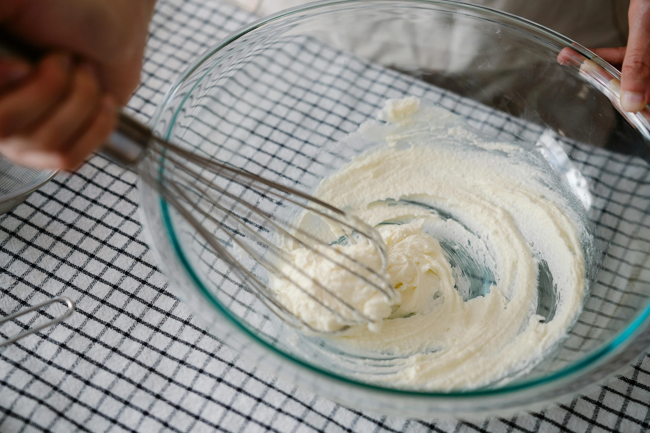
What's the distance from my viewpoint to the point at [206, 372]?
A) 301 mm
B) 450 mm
A
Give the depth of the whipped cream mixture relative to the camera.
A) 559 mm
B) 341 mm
B
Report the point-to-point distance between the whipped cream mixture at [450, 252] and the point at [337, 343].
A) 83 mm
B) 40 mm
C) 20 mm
A
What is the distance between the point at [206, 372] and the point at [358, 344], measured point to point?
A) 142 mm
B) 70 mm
B
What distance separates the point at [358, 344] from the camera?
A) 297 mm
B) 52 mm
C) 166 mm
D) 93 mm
A
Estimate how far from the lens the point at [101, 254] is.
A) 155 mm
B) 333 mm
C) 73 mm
B
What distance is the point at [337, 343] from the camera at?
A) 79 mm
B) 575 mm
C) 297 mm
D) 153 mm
C
